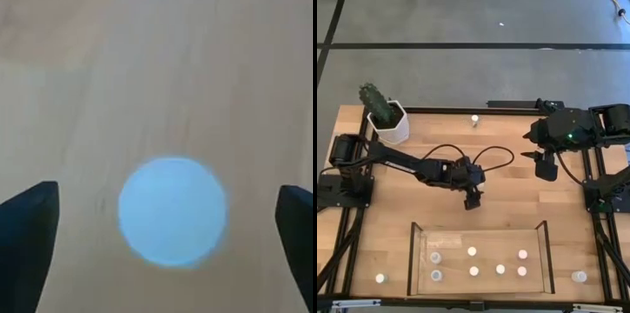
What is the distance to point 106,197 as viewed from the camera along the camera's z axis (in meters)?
0.163

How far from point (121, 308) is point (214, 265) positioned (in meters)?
0.038

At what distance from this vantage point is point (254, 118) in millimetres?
171

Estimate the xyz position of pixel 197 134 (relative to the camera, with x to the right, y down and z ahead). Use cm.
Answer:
(1.7, -0.9, 17.0)

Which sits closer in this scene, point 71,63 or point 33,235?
point 33,235

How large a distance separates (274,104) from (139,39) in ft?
0.214

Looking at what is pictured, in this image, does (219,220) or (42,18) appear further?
(42,18)

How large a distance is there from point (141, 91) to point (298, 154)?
0.069m

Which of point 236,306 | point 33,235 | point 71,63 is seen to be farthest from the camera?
point 71,63

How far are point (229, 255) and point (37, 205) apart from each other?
3.60 inches

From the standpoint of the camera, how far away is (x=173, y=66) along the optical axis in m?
0.177

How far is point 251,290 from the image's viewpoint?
6.08 inches

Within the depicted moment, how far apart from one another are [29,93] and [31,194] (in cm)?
9.2

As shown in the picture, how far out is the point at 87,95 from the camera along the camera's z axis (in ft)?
0.572

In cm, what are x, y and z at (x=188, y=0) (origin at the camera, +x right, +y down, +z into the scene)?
(1.5, -7.2, 18.6)

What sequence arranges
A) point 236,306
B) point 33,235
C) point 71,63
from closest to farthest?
point 33,235 → point 236,306 → point 71,63

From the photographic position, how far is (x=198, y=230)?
97 millimetres

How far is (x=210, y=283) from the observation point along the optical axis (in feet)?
0.508

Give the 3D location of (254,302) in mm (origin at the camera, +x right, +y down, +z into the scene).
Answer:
(35, 53, 153)

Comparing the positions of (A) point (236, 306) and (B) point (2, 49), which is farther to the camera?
(B) point (2, 49)

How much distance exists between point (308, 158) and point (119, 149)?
0.076 metres

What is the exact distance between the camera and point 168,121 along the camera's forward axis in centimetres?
17.1

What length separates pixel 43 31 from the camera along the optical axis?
0.182m
